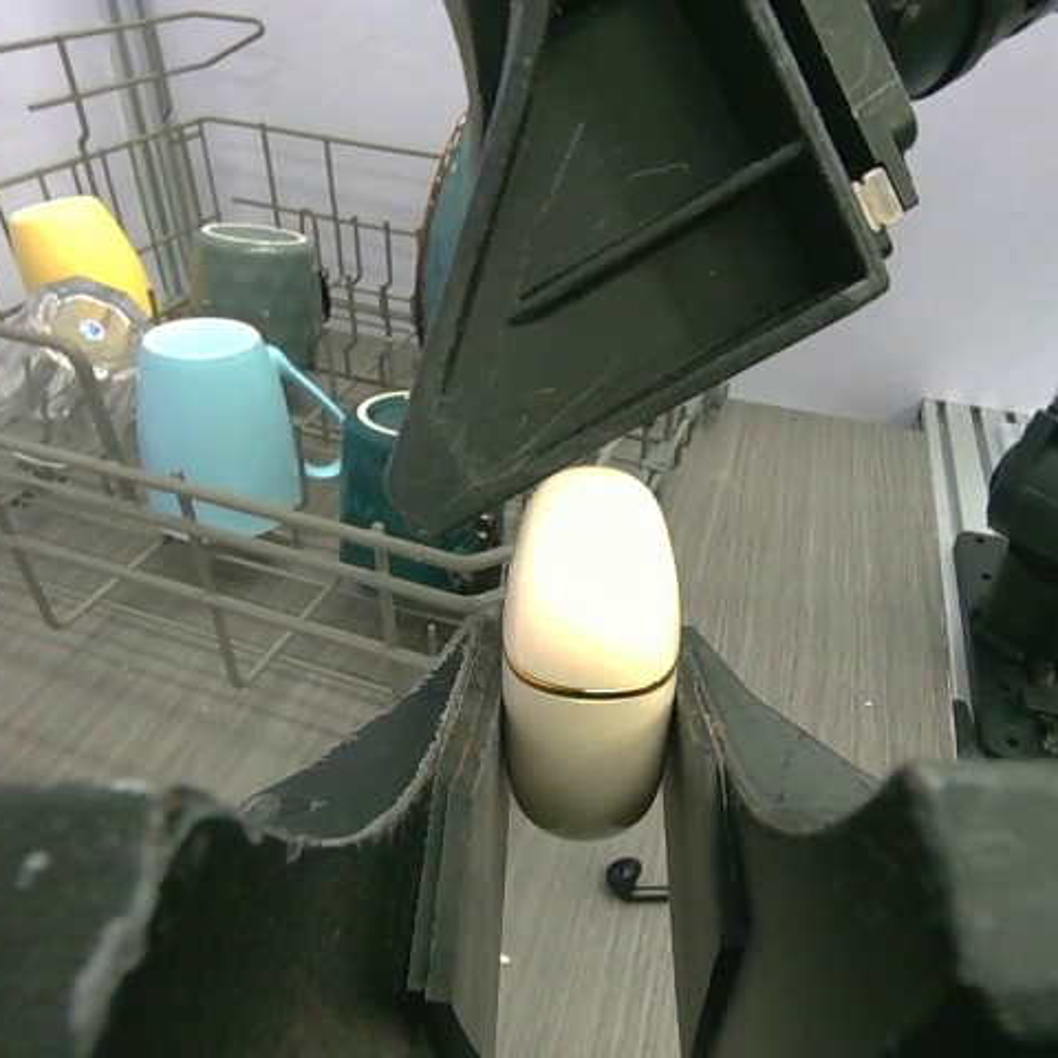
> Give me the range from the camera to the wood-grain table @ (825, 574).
55.9 cm
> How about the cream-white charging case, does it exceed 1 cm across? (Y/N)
Y
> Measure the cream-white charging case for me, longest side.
5.1 cm
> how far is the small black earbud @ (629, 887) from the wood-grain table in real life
26.4 cm
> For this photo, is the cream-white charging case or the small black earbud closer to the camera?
The cream-white charging case
